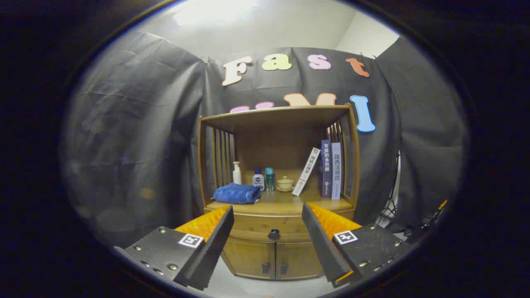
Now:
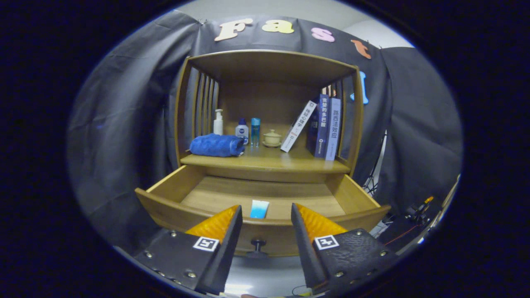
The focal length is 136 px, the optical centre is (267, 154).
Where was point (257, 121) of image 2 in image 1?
[270, 170]
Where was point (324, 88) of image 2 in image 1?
[328, 128]
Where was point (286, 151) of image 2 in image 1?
[297, 195]
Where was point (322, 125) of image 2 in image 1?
[326, 169]
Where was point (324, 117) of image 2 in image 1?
[327, 162]
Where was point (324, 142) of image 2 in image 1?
[330, 184]
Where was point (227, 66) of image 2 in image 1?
[236, 123]
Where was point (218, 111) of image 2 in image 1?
[235, 163]
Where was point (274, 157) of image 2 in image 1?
[286, 201]
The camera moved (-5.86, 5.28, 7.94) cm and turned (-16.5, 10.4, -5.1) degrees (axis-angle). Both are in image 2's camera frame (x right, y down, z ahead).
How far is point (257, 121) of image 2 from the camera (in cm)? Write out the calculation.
In image 1: (270, 170)
Lens distortion: too large to triangulate
Depth: about 56.8 cm
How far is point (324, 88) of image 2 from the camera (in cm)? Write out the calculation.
In image 1: (328, 128)
Lens distortion: too large to triangulate
Depth: about 56.0 cm
